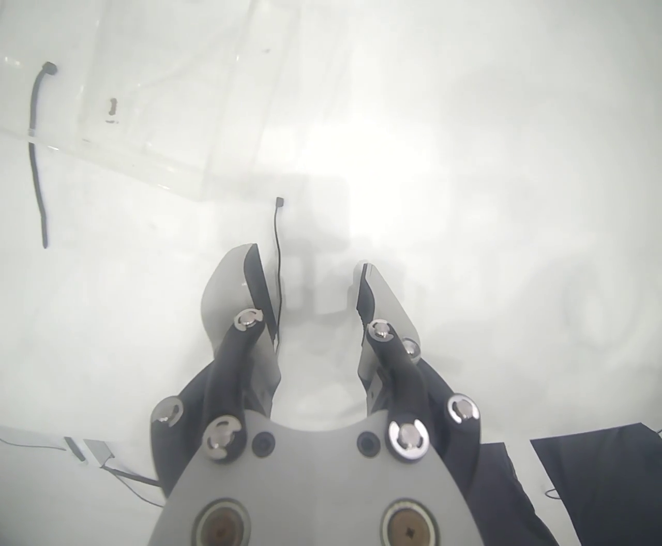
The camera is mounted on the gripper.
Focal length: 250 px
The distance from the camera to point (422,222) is 11.1 cm.
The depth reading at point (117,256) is 11.6 cm.
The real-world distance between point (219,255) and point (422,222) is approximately 9.5 cm.
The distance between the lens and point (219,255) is 11.6 cm.
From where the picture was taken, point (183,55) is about 9.4 cm away.
